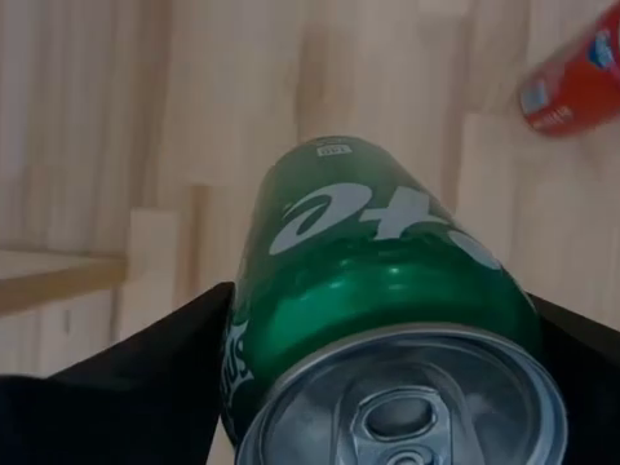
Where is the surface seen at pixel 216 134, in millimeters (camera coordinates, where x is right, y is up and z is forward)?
(-78, 82, 358)

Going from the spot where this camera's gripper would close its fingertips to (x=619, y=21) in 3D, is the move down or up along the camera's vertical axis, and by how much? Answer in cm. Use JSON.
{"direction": "up", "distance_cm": 13.6}

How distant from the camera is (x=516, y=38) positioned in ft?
1.104

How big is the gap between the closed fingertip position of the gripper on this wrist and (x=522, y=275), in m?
0.282

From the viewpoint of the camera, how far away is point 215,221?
14.15 inches

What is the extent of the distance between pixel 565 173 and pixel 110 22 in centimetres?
40.3

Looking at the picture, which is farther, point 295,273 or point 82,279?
point 82,279

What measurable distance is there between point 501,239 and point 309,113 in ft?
0.634

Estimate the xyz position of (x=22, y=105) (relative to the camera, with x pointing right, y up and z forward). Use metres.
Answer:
(-0.242, 0.108, 0.371)

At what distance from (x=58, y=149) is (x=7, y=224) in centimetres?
7.8

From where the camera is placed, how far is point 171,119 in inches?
14.20

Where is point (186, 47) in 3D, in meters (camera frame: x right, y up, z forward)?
(-0.103, 0.155, 0.359)

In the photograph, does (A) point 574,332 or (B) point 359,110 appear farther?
(B) point 359,110

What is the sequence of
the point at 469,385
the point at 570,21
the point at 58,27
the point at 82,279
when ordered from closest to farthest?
the point at 469,385, the point at 82,279, the point at 570,21, the point at 58,27

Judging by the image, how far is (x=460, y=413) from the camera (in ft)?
0.218

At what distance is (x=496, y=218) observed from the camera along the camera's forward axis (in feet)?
1.116

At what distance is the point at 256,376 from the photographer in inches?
2.62

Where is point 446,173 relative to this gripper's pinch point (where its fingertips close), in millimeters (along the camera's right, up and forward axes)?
(96, 69, 235)

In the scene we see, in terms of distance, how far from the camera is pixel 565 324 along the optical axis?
7.9 cm

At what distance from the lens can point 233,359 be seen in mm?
72

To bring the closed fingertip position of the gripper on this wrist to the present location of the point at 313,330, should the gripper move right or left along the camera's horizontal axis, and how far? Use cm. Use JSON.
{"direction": "left", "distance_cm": 1.7}

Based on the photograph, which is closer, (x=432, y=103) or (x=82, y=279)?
(x=82, y=279)

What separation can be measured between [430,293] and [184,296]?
0.327 m

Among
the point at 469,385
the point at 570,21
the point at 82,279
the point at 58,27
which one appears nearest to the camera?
the point at 469,385

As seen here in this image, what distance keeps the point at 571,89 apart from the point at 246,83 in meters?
0.245

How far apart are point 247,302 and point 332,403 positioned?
0.022 metres

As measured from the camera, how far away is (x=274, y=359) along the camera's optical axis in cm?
6.5
